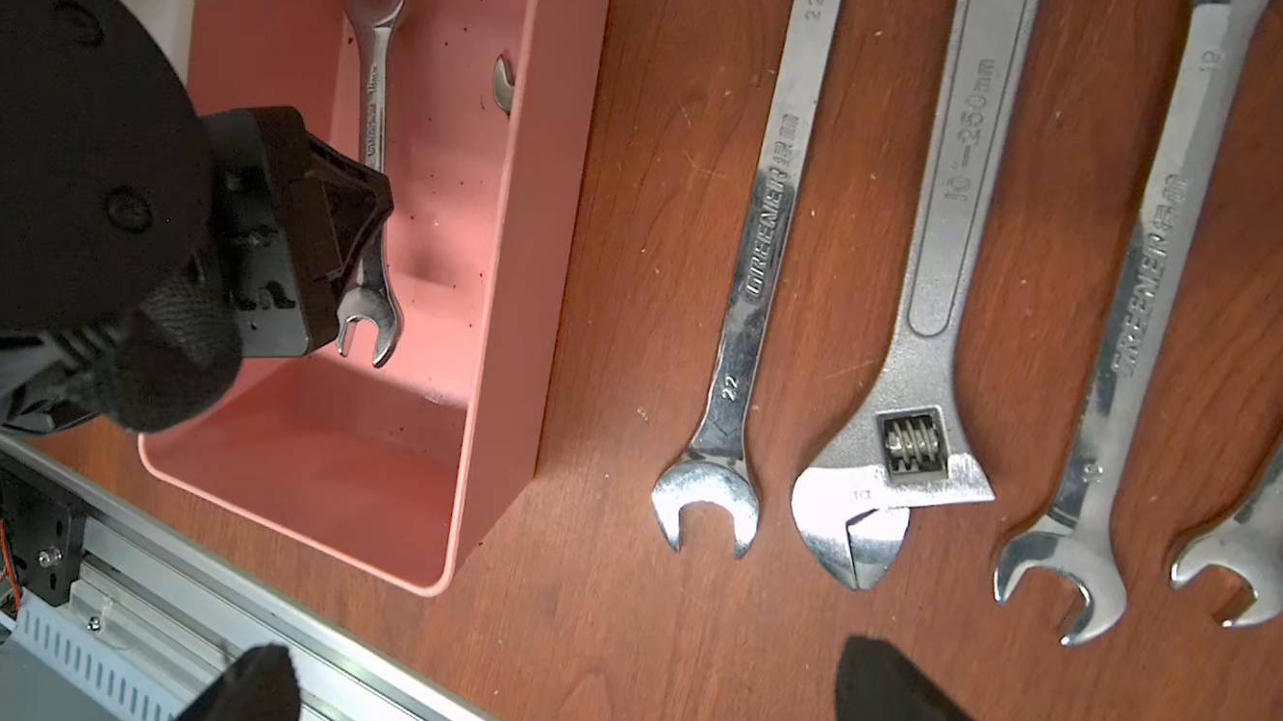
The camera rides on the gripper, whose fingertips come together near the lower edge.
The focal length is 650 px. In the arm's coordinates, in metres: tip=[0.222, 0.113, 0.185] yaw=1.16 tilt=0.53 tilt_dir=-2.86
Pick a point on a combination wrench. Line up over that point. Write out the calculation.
Combination wrench: pixel (374, 11)
Where the gripper would land: (738, 431)
Error right in the image ≈ -0.168 m
Error up in the image ≈ 0.171 m
Image right, in the arm's axes = (cos(yaw), sin(yaw)) = (cos(1.16), sin(1.16)) = (0.399, 0.917)
Image up, in the arm's axes = (-sin(yaw), cos(yaw)) = (-0.917, 0.399)
Move = error right * image right + error up * image up = -0.168 * (0.399, 0.917) + 0.171 * (-0.917, 0.399) = (-0.224, -0.086) m
Target = tip + move = (0.222, 0.113) + (-0.224, -0.086) = (-0.002, 0.027) m
Distance to move = sqrt((-0.224)^2 + (-0.086)^2) = 0.240 m
Already lined up (within 0.02 m)? 0.240 >= 0.02, so no
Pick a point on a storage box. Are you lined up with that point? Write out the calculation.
Storage box: pixel (381, 463)
Where the gripper would land: (738, 431)
Error right in the image ≈ -0.161 m
Error up in the image ≈ -0.024 m
Image right, in the arm's axes = (cos(yaw), sin(yaw)) = (cos(1.16), sin(1.16)) = (0.399, 0.917)
Image up, in the arm's axes = (-sin(yaw), cos(yaw)) = (-0.917, 0.399)
Move = error right * image right + error up * image up = -0.161 * (0.399, 0.917) + (-0.024) * (-0.917, 0.399) = (-0.042, -0.157) m
Target = tip + move = (0.222, 0.113) + (-0.042, -0.157) = (0.180, -0.044) m
Distance to move = sqrt((-0.042)^2 + (-0.157)^2) = 0.163 m
Lined up (within 0.02 m)? 0.163 >= 0.02, so no
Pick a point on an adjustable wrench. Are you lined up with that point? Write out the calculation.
Adjustable wrench: pixel (900, 459)
Where the gripper would land: (738, 431)
Error right in the image ≈ 0.058 m
Error up in the image ≈ -0.003 m
Image right, in the arm's axes = (cos(yaw), sin(yaw)) = (cos(1.16), sin(1.16)) = (0.399, 0.917)
Image up, in the arm's axes = (-sin(yaw), cos(yaw)) = (-0.917, 0.399)
Move = error right * image right + error up * image up = 0.058 * (0.399, 0.917) + (-0.003) * (-0.917, 0.399) = (0.026, 0.052) m
Target = tip + move = (0.222, 0.113) + (0.026, 0.052) = (0.248, 0.165) m
Distance to move = sqrt(0.026^2 + 0.052^2) = 0.058 m
Lined up (within 0.02 m)? 0.058 >= 0.02, so no
